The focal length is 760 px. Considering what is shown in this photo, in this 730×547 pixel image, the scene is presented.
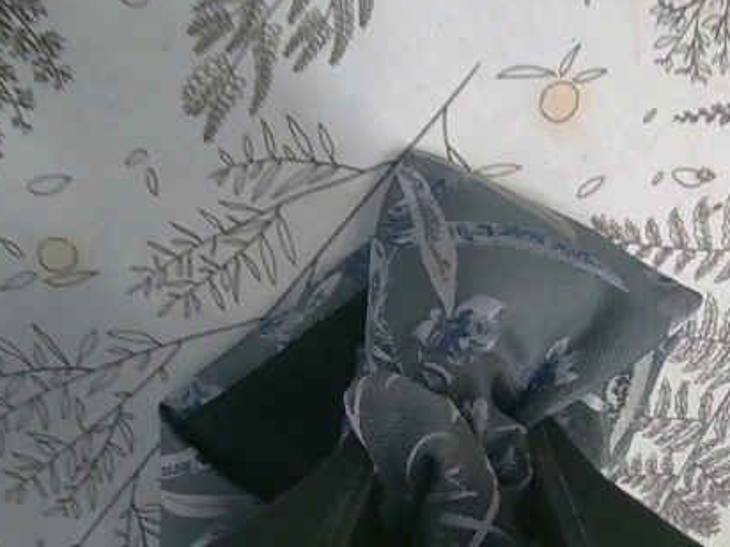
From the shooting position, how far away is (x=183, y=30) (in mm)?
158

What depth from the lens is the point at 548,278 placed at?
12.8 cm

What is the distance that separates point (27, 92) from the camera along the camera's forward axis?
0.160 meters

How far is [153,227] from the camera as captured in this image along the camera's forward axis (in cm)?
16.4

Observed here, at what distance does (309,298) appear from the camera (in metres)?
0.165

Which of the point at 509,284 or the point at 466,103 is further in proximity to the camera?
the point at 466,103

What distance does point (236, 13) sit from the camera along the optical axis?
15.7 centimetres

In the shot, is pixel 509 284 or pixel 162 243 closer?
pixel 509 284

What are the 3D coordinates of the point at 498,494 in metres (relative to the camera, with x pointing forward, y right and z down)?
(0.110, 0.020, 0.033)

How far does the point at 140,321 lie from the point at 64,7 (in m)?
0.062

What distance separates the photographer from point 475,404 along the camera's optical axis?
0.398 ft

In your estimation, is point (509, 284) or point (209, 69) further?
point (209, 69)

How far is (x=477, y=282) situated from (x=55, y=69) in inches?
3.66

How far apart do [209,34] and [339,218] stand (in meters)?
0.043

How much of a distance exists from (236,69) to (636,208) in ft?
0.288

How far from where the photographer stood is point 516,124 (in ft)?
0.523

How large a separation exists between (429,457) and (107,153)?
93 mm

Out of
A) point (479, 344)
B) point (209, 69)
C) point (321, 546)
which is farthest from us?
point (209, 69)

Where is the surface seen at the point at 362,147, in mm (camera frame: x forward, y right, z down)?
(161, 0, -26)

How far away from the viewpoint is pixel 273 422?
0.156 meters

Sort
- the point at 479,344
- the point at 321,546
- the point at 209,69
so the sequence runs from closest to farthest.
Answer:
the point at 321,546 → the point at 479,344 → the point at 209,69

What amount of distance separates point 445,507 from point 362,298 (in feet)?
0.190

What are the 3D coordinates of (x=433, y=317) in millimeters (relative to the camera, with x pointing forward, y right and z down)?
(127, 12, 7)
